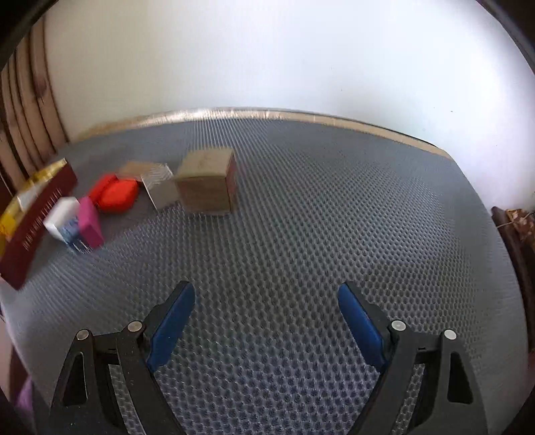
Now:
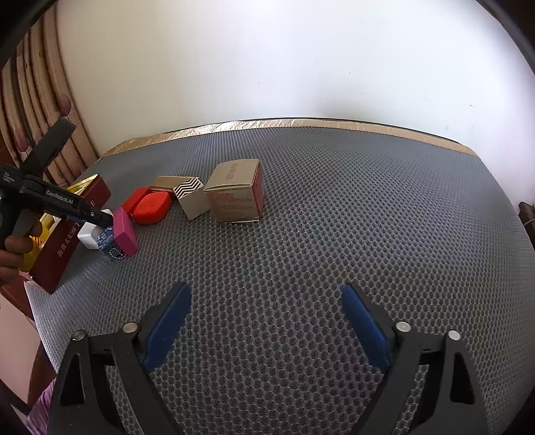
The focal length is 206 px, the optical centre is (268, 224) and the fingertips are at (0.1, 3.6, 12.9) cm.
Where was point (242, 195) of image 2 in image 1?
[214, 186]
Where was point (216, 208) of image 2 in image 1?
[186, 198]
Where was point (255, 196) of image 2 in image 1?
[227, 187]
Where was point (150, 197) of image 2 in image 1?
[117, 185]
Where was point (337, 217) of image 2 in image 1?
[311, 212]
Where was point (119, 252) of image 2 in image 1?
[84, 244]
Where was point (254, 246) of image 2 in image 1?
[224, 240]
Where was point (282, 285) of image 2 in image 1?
[255, 282]
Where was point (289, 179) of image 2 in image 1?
[261, 172]
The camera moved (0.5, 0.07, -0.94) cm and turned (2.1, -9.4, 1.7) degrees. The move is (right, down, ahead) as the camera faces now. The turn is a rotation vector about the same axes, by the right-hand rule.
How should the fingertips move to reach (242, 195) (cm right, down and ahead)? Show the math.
In image 1: (214, 186)
Lens distortion: small
With the camera's turn undone = (214, 186) rotated by (-2.1, 9.4, -1.7) degrees = (248, 196)
Parallax in x = 248 − 242 = 6 px, too small to triangulate
Estimated depth ≈ 18.3 cm
Right of the camera = (x − centre x) × depth ÷ focal length = (242 − 268) × 18.3 ÷ 206 = -2.3 cm
Down from the camera = (y − centre y) × depth ÷ focal length = (195 − 224) × 18.3 ÷ 206 = -2.6 cm
Offset = (right, down, depth) − fingertips = (-2.3, -2.6, 18.3) − (0.1, 3.6, 12.9) = (-2.4, -6.2, 5.4) cm
Between the fingers? no
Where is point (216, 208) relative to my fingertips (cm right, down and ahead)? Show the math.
In image 1: (186, 198)
Lens distortion: small
With the camera's turn undone = (186, 198) rotated by (-2.1, 9.4, -1.7) degrees = (223, 209)
Parallax in x = 223 − 216 = 7 px, too small to triangulate
Estimated depth ≈ 19.5 cm
Right of the camera ≈ -5.1 cm
Down from the camera ≈ -1.5 cm
Offset = (right, down, depth) − fingertips = (-5.1, -1.5, 19.5) − (0.1, 3.6, 12.9) = (-5.2, -5.1, 6.6) cm
Between the fingers? no
